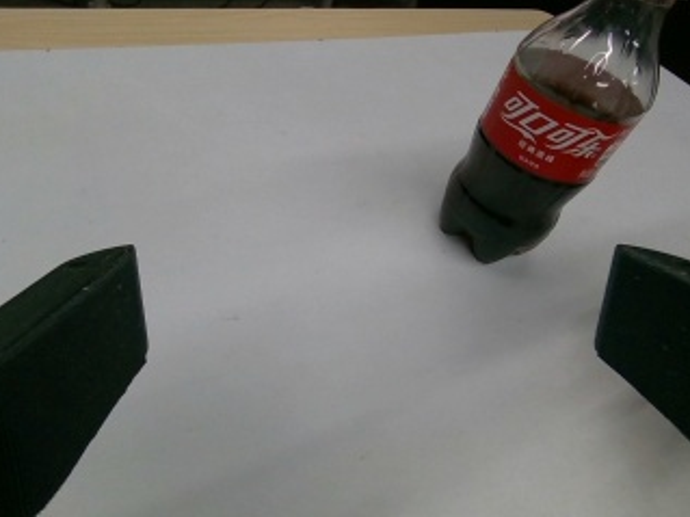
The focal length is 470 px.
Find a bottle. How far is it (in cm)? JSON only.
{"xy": [574, 96], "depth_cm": 18.9}
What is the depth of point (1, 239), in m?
0.20
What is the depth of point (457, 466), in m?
0.19
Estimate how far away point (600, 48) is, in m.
0.19
